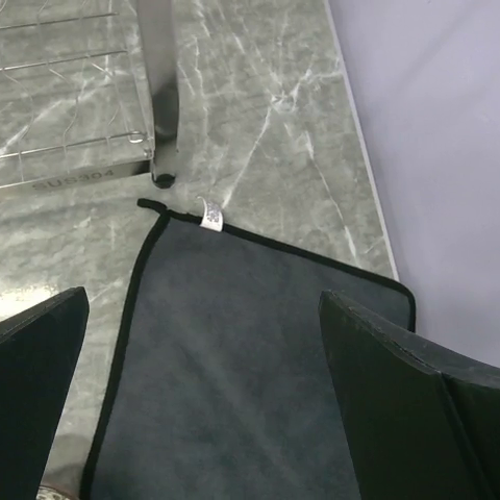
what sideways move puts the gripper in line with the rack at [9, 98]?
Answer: 200 millimeters to the left
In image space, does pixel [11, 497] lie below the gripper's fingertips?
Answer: yes
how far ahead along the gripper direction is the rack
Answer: roughly 288 millimeters
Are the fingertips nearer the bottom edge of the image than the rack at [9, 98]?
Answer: yes
